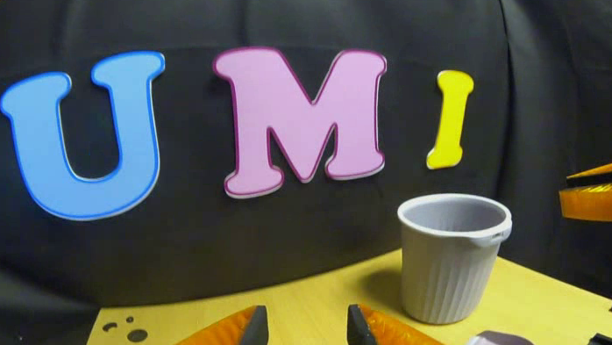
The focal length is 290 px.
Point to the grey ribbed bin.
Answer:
(451, 257)

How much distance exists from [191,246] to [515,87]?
3.301 ft

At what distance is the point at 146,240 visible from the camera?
1.369ft

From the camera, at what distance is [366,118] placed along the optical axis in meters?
0.50

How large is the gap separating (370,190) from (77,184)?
538 mm

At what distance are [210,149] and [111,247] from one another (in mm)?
275

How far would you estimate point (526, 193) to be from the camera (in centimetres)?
75.1

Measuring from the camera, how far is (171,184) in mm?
409

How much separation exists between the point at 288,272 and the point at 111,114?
1.548 feet

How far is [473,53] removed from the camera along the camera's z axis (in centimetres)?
56.1

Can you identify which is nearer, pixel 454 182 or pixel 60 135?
pixel 60 135

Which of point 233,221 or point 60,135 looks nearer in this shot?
point 60,135

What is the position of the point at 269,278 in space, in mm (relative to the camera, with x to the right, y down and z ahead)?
(-75, 248, 538)

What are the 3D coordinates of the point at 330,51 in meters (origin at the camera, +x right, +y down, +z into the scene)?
(0.044, -0.236, 0.441)

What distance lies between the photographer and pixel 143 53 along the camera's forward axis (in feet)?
1.08

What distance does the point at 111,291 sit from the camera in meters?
0.42

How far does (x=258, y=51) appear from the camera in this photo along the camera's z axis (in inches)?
15.66

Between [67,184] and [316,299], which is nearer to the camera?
[67,184]
